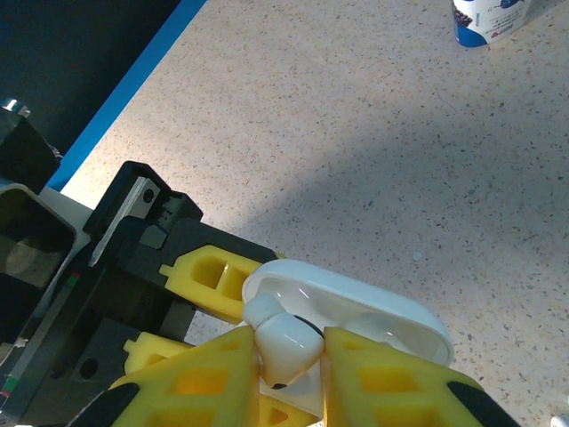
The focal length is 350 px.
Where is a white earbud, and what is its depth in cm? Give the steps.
Pixel: (289, 342)
Endpoints: (272, 296), (298, 376)
Size in the image = √((298 − 272)² + (376 − 296)²) = 84 px
Physical size ≈ 2.1 cm
Distance = focal length × physical size ÷ size in the image = 350 × 2.1 ÷ 84 = 8.8 cm
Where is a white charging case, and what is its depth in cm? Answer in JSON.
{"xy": [329, 298], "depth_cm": 9.5}
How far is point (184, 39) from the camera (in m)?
0.508
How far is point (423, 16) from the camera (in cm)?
36.0
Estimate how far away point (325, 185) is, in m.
0.351
